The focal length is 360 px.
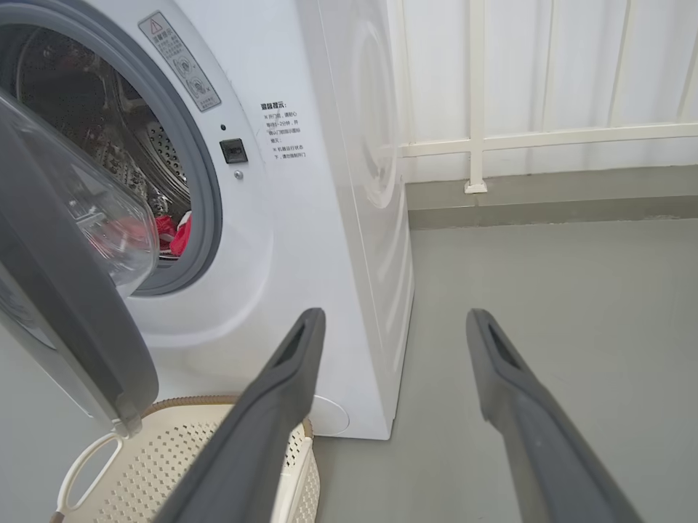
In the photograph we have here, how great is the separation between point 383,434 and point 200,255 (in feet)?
1.178

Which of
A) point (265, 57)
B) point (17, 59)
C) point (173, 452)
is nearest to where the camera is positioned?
point (265, 57)

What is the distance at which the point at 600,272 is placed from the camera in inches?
30.51

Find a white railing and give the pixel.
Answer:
(574,136)

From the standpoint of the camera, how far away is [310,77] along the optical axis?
0.936ft

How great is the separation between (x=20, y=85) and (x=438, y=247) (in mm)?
885

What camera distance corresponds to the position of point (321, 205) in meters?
0.341

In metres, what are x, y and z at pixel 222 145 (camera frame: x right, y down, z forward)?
(-0.120, -0.111, 0.353)

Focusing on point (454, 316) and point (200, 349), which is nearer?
point (200, 349)

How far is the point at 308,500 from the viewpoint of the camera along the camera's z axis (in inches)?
17.33

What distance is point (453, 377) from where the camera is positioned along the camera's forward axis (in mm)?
627

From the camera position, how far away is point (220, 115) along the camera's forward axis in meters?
0.338

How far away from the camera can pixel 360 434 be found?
541 mm

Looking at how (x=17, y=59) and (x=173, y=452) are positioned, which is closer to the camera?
(x=17, y=59)

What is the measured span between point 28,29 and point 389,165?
44.7cm

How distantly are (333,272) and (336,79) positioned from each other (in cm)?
18.8

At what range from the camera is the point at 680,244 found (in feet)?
2.596

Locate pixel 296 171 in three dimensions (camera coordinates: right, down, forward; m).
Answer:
(-0.047, -0.082, 0.328)
